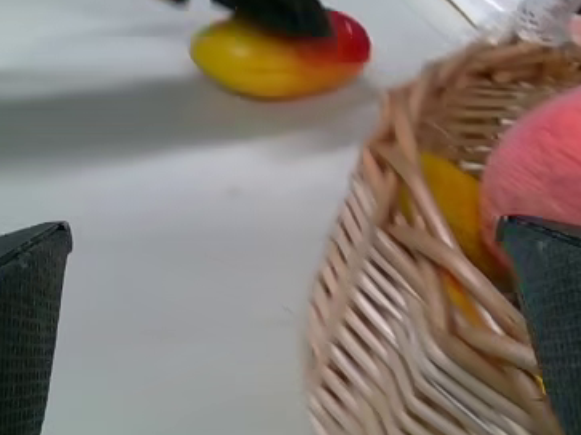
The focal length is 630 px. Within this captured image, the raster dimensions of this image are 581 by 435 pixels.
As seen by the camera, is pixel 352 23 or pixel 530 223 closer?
pixel 530 223

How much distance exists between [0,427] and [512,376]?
10.2 centimetres

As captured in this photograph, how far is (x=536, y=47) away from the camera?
0.244 m

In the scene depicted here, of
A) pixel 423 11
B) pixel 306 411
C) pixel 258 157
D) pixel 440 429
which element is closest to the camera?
pixel 440 429

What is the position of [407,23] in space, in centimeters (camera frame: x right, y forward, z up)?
(9.3, 51.7, 15.6)

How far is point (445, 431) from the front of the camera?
0.153 m

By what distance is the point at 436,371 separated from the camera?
15.0cm

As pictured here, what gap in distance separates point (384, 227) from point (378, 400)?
48 millimetres

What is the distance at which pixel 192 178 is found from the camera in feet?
1.005

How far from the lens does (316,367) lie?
8.43 inches

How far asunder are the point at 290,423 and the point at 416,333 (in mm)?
78

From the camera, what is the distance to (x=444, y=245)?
150mm

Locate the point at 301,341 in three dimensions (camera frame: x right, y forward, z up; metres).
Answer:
(0.004, 0.241, -0.047)

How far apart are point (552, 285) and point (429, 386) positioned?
68 millimetres

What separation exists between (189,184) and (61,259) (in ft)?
0.691

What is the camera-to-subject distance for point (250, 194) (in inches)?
12.07

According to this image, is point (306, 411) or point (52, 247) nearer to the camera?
point (52, 247)

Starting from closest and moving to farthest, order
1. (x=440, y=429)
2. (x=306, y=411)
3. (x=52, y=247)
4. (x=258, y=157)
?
(x=52, y=247)
(x=440, y=429)
(x=306, y=411)
(x=258, y=157)

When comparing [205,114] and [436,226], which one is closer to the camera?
[436,226]

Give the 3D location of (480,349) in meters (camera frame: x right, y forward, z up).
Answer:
(0.040, 0.138, -0.028)

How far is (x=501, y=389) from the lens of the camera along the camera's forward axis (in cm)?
13.6

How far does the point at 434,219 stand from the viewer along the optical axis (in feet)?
0.512

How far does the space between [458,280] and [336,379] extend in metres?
0.066
